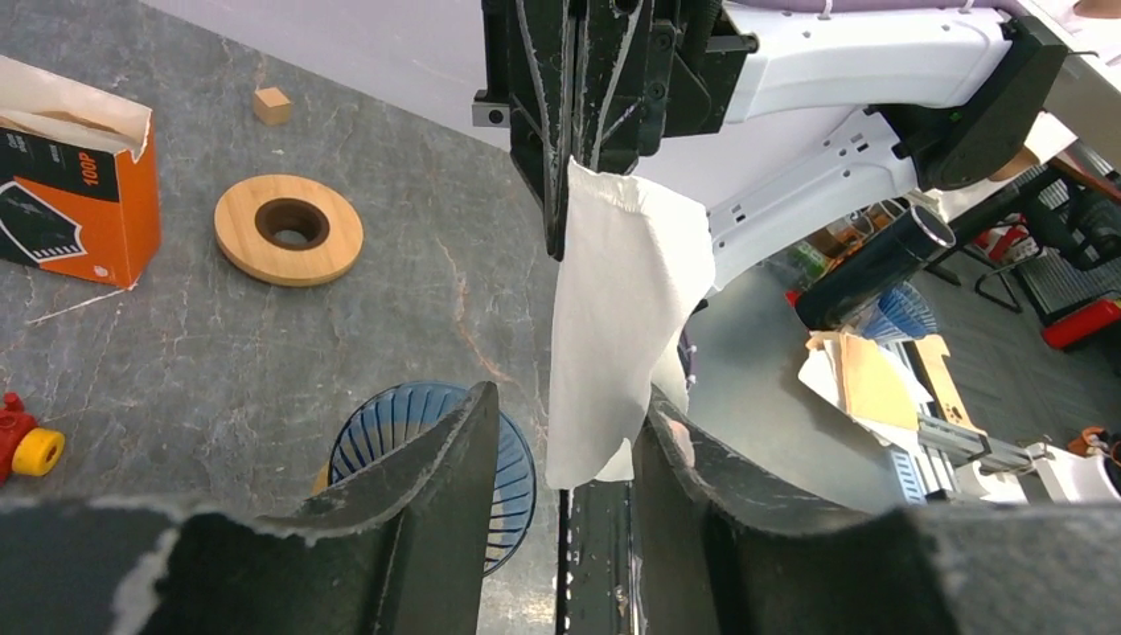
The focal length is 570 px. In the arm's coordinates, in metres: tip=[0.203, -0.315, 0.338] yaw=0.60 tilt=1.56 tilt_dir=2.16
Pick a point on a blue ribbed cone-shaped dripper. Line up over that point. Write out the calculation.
Blue ribbed cone-shaped dripper: pixel (410, 406)
Where the gripper would land: (371, 625)
Error right in the picture: about -0.021 m (measured parallel to the ground, though from here the point appears right of the landing spot)
Error up in the picture: about 0.064 m
Picture right, in the arm's axes = (cos(yaw), sin(yaw)) = (cos(0.60), sin(0.60)) = (0.825, 0.565)
Picture up, in the arm's axes = (-sin(yaw), cos(yaw)) = (-0.565, 0.825)
Move = error right * picture right + error up * picture up = -0.021 * (0.825, 0.565) + 0.064 * (-0.565, 0.825) = (-0.053, 0.041) m
New position = tip + move = (0.203, -0.315) + (-0.053, 0.041) = (0.150, -0.274) m
Length of the move = sqrt((-0.053)^2 + 0.041^2) = 0.067 m
Lined up already (within 0.02 m)? 0.067 >= 0.02, so no
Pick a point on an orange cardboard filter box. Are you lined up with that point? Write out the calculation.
Orange cardboard filter box: pixel (79, 184)
Where the gripper would land: (371, 625)
Error right in the picture: about -0.240 m
Error up in the picture: about 0.213 m
Picture right, in the arm's axes = (cos(yaw), sin(yaw)) = (cos(0.60), sin(0.60)) = (0.825, 0.565)
Picture up, in the arm's axes = (-sin(yaw), cos(yaw)) = (-0.565, 0.825)
Move = error right * picture right + error up * picture up = -0.240 * (0.825, 0.565) + 0.213 * (-0.565, 0.825) = (-0.318, 0.040) m
New position = tip + move = (0.203, -0.315) + (-0.318, 0.040) = (-0.115, -0.275) m
Length of the move = sqrt((-0.318)^2 + 0.040^2) = 0.321 m
Lined up (within 0.02 m)? 0.321 >= 0.02, so no
